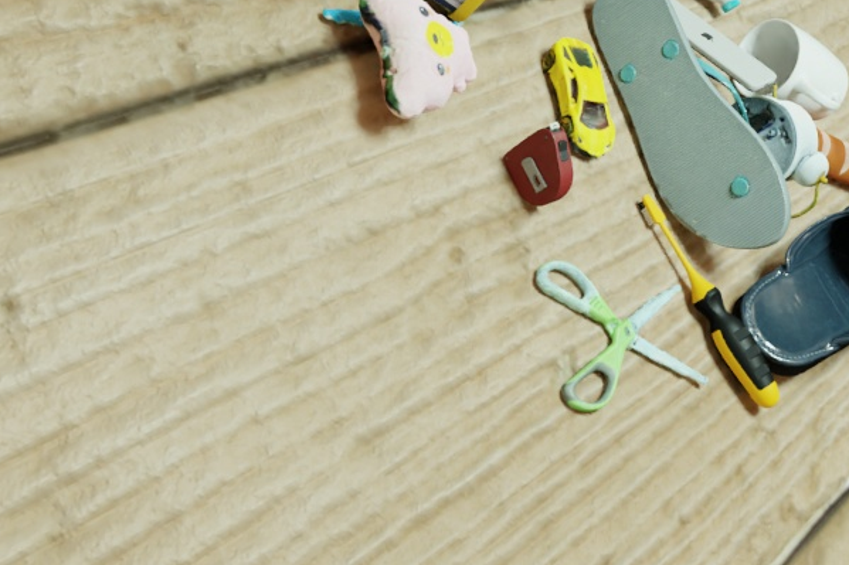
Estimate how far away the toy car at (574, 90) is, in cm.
107.1
